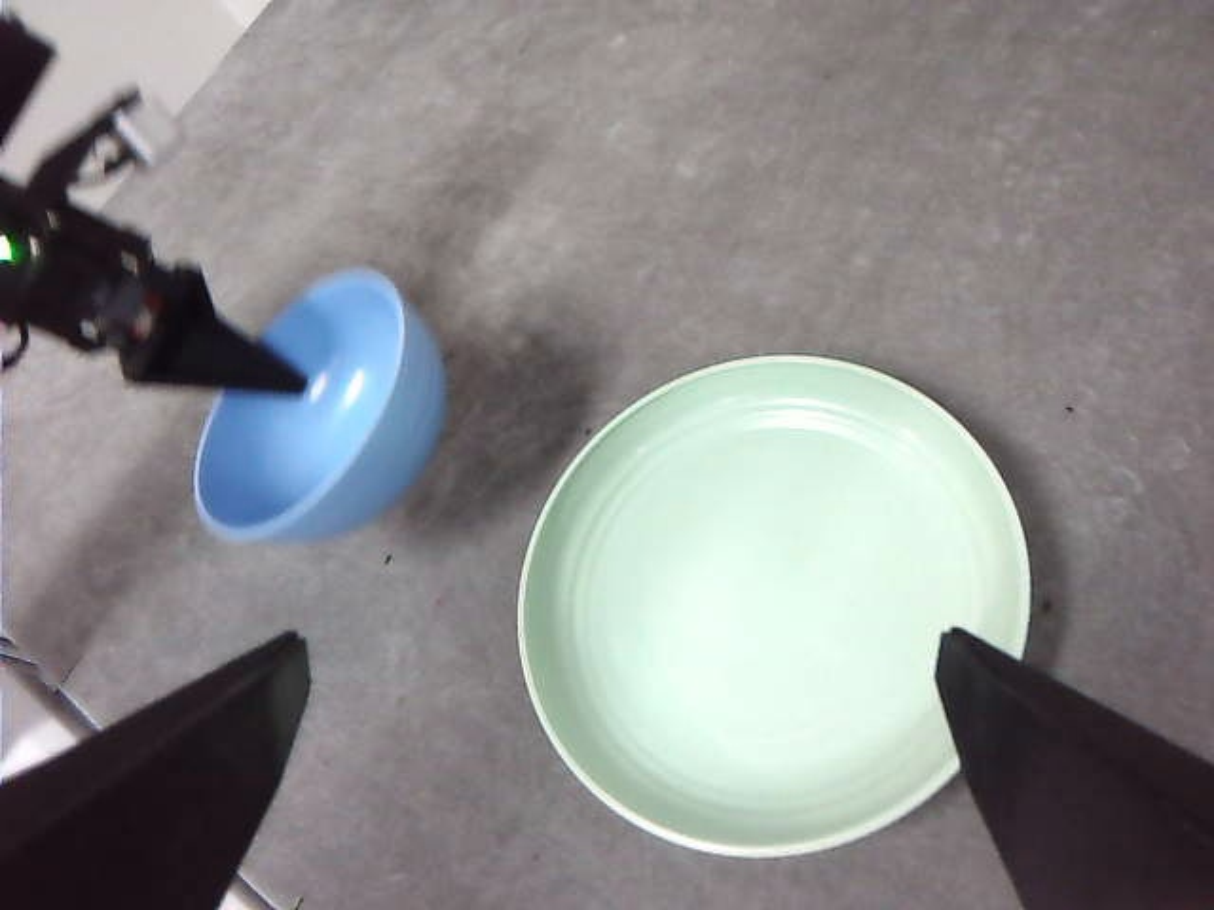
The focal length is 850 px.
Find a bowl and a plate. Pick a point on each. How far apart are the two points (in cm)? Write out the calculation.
Bowl: pixel (325, 406), depth ≈ 44.7 cm
Plate: pixel (774, 598), depth ≈ 34.6 cm
Gap in the image plane ≈ 23.2 cm
Depth gap = 44.7 - 34.6 = 10.1 cm
Total distance = sqrt(gap in the image plane^2 + depth gap^2) = sqrt(23.2^2 + 10.1^2) = 25.3 cm
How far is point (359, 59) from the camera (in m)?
0.669
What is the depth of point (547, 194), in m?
0.514
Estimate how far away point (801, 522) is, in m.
0.356
